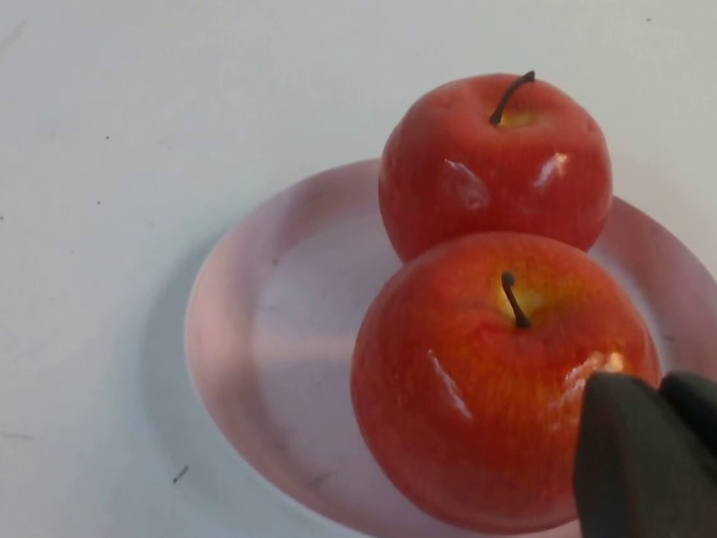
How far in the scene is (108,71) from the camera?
41.8cm

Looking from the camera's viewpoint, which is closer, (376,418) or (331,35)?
(376,418)

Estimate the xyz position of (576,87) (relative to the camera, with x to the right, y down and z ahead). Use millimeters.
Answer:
(114, -95, 416)

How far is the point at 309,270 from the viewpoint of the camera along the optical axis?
0.998 ft

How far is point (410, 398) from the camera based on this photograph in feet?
0.615

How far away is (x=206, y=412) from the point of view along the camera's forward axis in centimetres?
24.8

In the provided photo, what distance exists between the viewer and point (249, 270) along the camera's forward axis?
0.964 ft

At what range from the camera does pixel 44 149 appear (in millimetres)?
365

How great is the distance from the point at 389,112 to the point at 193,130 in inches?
3.82

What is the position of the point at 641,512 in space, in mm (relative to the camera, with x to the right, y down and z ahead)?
(26, 23, 74)

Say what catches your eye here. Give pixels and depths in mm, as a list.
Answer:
- pale pink plate (261, 358): 270 mm

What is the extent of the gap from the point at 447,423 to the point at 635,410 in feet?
0.289

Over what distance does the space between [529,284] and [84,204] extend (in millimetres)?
215

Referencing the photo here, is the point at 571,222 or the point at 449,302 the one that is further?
the point at 571,222

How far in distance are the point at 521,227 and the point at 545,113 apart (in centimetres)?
4.0

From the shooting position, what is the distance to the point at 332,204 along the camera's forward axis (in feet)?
1.048

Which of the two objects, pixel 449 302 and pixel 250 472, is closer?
pixel 449 302

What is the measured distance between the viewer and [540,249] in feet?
0.669
